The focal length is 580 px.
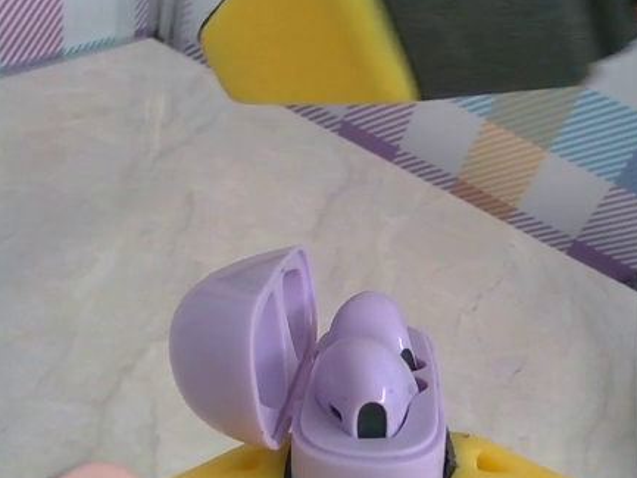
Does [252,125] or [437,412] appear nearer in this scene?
[437,412]

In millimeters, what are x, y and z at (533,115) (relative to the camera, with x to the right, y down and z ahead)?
(261, -150, 687)

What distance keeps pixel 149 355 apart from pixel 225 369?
1.160 feet

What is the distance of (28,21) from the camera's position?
2.186 ft

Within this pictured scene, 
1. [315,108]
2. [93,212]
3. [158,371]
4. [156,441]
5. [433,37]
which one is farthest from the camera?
[315,108]

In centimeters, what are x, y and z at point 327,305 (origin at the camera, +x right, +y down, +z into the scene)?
(0.8, 5.6, 48.9)

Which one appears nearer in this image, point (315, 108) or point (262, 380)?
point (262, 380)

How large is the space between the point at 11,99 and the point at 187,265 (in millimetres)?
278

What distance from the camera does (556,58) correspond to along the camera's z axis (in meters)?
0.10

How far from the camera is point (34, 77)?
641mm

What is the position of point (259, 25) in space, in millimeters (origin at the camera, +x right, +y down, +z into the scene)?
(-10, -37, 102)

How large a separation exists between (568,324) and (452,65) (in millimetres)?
531

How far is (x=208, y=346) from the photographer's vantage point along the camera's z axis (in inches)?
2.92

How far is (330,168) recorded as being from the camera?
2.180ft

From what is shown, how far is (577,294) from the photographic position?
604 millimetres

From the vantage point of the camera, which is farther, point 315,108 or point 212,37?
point 315,108

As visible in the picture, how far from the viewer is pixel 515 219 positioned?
2.477ft

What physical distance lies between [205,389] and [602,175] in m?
0.71

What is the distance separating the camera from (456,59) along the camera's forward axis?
9.4 centimetres

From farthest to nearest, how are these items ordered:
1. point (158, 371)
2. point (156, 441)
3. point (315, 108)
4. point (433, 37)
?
point (315, 108)
point (158, 371)
point (156, 441)
point (433, 37)

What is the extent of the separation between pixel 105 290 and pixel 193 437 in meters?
0.14

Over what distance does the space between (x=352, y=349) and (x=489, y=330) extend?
18.83 inches

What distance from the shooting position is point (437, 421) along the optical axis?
0.07 meters
